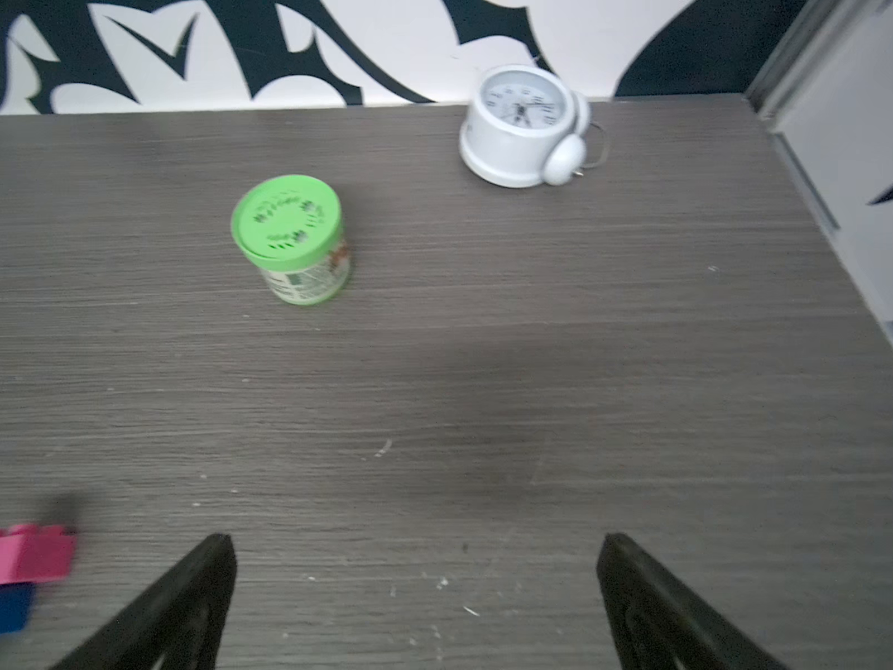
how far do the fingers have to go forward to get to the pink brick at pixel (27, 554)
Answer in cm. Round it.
5
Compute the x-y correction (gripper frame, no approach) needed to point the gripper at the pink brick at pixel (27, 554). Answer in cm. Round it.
left 20; down 8
